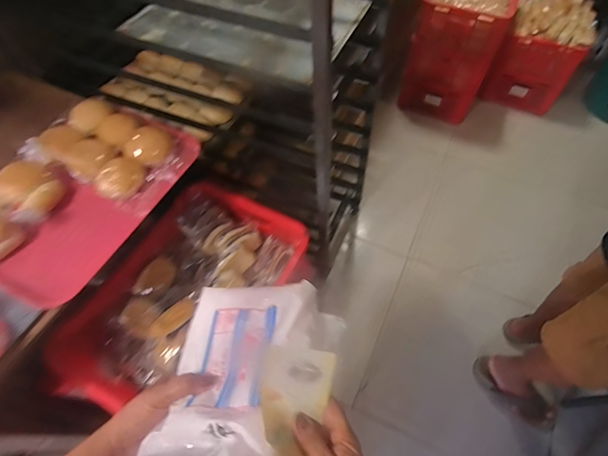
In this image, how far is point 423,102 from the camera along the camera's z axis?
5.524 ft

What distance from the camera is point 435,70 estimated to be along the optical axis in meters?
1.50

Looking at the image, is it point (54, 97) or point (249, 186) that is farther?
point (249, 186)

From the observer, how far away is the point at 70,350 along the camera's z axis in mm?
808

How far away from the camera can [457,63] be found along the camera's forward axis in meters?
1.43

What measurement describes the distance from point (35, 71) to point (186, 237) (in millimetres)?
696

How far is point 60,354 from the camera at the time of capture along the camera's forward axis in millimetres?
801

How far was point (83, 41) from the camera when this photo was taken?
1.14 m

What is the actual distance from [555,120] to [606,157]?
27.7 cm

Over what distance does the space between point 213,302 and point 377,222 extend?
1179 millimetres

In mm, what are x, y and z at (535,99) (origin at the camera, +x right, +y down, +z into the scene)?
(1095, -609, 1591)

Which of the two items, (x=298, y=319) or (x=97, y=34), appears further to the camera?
(x=97, y=34)

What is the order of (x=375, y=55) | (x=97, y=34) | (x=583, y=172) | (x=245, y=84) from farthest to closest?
(x=583, y=172) → (x=97, y=34) → (x=245, y=84) → (x=375, y=55)

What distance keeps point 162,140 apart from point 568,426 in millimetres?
1338

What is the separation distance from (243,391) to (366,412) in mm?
915

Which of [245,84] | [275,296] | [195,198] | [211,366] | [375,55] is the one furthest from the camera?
[245,84]

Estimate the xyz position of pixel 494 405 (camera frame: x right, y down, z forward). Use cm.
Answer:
(59.3, 54.9, 107.4)

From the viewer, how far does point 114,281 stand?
2.744ft

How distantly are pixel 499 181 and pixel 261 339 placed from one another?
1.46 meters

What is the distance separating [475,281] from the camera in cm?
128.9

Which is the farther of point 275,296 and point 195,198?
point 195,198

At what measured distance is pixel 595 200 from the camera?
1.37 metres

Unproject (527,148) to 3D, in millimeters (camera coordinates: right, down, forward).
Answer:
(1049, -373, 1585)
